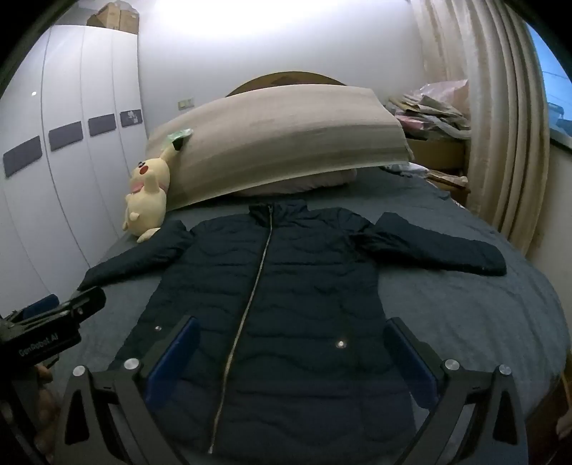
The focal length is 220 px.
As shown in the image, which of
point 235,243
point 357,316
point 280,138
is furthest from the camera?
point 280,138

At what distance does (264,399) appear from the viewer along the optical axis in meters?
0.23

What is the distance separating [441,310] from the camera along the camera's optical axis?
0.32 meters

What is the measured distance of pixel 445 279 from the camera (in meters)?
0.38

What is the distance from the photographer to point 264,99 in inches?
29.41

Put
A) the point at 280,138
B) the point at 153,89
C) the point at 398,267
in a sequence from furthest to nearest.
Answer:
the point at 153,89 > the point at 280,138 > the point at 398,267

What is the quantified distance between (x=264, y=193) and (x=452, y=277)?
69.5cm

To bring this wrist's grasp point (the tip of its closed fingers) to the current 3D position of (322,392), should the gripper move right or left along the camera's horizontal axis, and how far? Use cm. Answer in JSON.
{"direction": "right", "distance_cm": 4.0}

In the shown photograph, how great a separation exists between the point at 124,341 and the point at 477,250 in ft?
2.79

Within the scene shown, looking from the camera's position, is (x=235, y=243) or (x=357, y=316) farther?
(x=235, y=243)

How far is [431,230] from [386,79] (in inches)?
73.22

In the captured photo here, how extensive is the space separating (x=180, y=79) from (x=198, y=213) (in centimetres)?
170.7

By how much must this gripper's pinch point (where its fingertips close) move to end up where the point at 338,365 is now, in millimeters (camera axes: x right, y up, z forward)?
(65, -123, 141)

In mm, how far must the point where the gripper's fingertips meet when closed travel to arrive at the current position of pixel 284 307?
245

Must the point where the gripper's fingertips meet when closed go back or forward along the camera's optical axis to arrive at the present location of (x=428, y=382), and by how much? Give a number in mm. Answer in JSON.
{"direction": "back", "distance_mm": 68}

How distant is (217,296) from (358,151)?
2.131ft

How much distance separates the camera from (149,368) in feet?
0.21

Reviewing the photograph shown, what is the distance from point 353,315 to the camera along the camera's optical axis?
340 mm

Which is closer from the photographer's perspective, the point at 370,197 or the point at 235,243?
the point at 235,243

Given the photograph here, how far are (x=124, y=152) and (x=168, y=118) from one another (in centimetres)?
55.0

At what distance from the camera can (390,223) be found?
19.65 inches

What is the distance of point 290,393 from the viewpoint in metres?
0.24

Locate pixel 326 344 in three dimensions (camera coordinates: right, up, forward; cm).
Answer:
(5.3, -13.9, 30.1)

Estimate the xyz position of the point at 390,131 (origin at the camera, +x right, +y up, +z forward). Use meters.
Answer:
(0.370, 0.440, 0.655)

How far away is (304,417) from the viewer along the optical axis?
8.28 inches

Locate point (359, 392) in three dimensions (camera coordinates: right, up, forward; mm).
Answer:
(89, -183, 231)

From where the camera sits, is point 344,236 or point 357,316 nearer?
point 357,316
